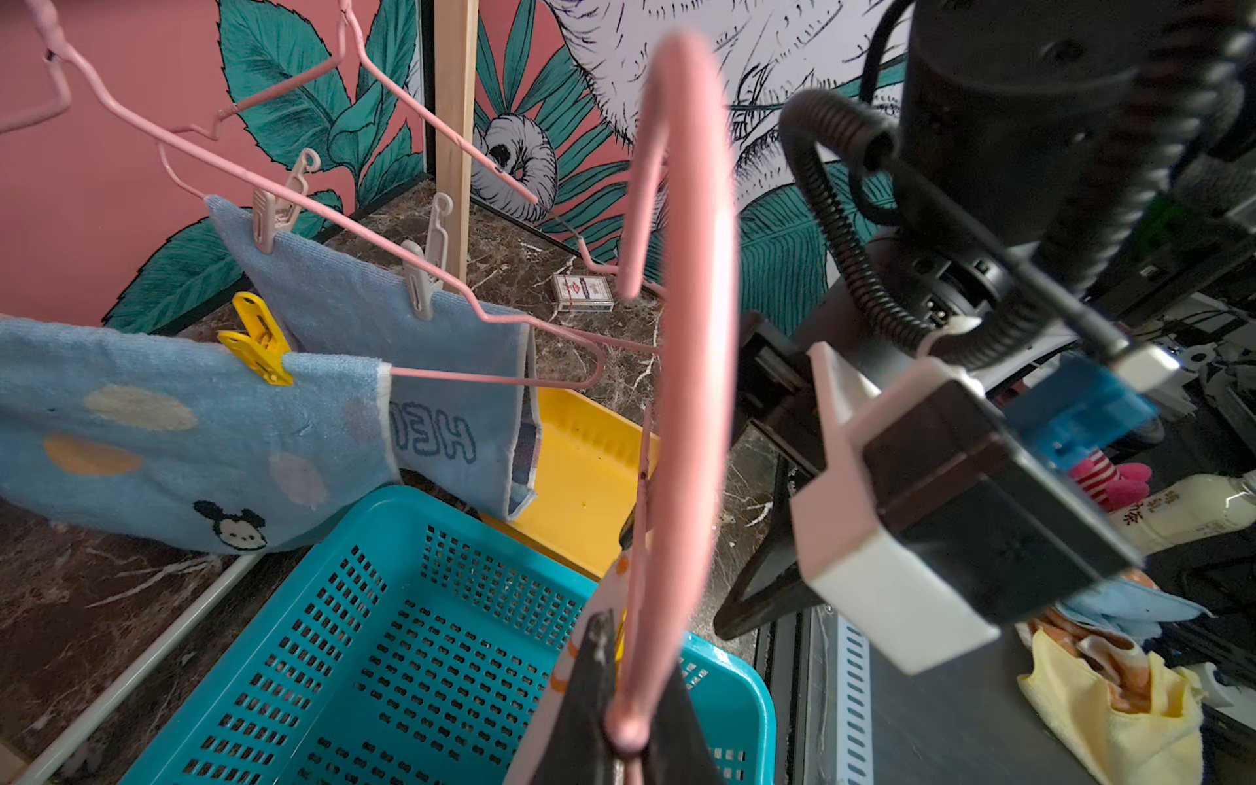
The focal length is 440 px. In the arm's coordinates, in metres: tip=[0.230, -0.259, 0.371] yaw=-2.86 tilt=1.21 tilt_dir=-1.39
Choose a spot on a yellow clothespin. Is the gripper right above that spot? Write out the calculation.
Yellow clothespin: pixel (259, 347)
Where the gripper would land: (509, 752)
Gap right in the image ≈ -0.162 m
Gap up in the image ≈ 0.132 m
Image right, in the arm's axes = (cos(yaw), sin(yaw)) = (cos(-2.86), sin(-2.86)) = (-0.961, -0.278)
Image up, in the arm's axes = (-sin(yaw), cos(yaw)) = (0.278, -0.961)
Move = gap right × image right + gap up × image up = -0.162 × (-0.961, -0.278) + 0.132 × (0.278, -0.961) = (0.192, -0.082) m
Goal = tip + move = (0.230, -0.259) + (0.192, -0.082) = (0.422, -0.341) m
Distance to move = √(0.192² + (-0.082)²) = 0.209 m
Lined up (within 0.02 m)? 0.209 ≥ 0.02, so no
